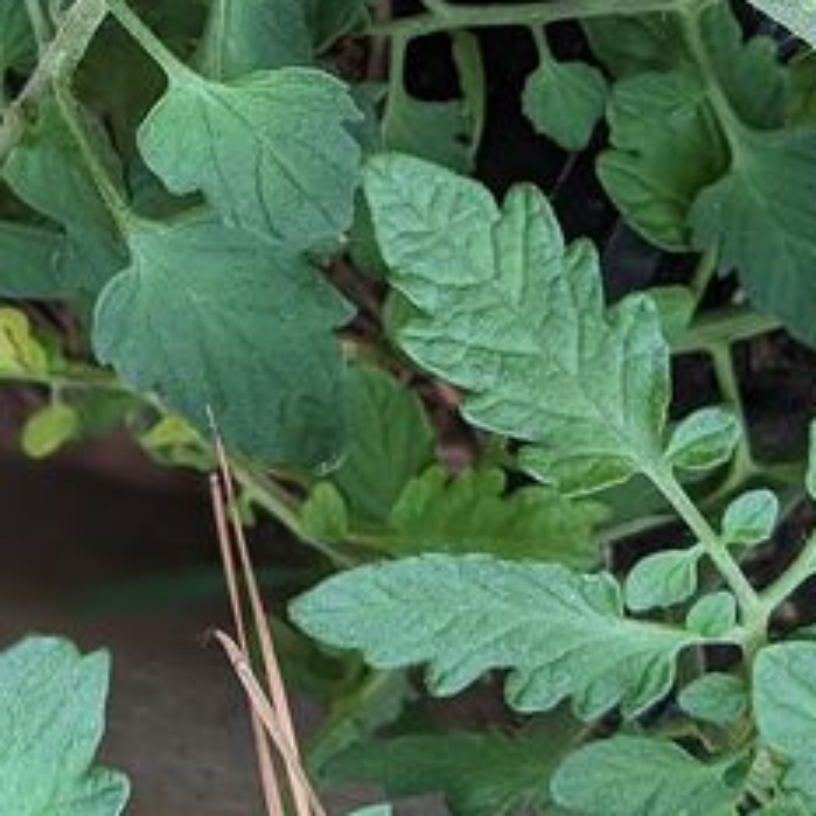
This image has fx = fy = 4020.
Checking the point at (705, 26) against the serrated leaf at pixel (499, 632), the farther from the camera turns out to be the point at (705, 26).
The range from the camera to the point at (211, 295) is 49.6 centimetres.
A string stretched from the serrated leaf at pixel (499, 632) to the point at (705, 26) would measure 10.2 centimetres.
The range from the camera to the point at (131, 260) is 50.2 centimetres.
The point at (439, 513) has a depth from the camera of 51.9 centimetres.
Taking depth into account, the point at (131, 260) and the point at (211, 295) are 1.3 centimetres apart.
